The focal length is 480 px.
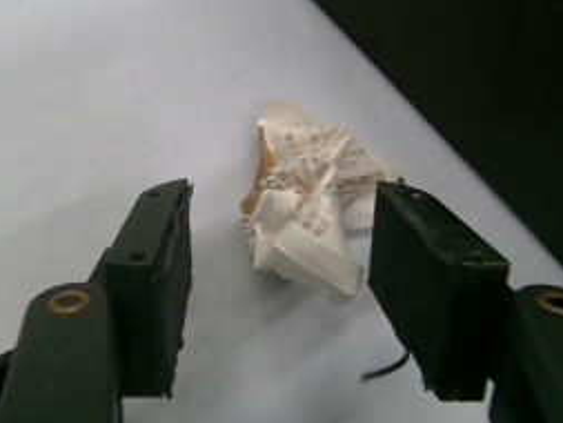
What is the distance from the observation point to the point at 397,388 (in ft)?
0.388

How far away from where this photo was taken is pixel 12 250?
11.2 cm

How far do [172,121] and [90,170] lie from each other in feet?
0.083

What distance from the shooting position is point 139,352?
0.070 meters

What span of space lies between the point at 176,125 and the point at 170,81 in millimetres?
14

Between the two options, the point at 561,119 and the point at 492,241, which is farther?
the point at 492,241

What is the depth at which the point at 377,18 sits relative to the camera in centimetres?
13.0

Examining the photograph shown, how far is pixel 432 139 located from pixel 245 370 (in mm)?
81

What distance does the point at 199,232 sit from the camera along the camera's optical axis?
4.76 inches

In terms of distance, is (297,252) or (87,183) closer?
(297,252)

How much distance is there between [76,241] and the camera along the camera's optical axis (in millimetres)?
115

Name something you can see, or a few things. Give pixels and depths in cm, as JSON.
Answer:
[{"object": "crumpled wrapper", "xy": [310, 203], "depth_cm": 9.6}]

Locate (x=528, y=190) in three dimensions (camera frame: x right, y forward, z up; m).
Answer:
(0.061, 0.125, 0.005)

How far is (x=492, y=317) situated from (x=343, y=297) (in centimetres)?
2.4

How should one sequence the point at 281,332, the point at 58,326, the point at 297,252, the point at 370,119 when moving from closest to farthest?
the point at 58,326 → the point at 297,252 → the point at 281,332 → the point at 370,119

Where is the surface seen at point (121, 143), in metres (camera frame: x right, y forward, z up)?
(-0.042, 0.124, 0.018)

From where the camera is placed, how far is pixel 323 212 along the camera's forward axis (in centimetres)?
9.3

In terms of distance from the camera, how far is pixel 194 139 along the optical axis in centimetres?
12.8
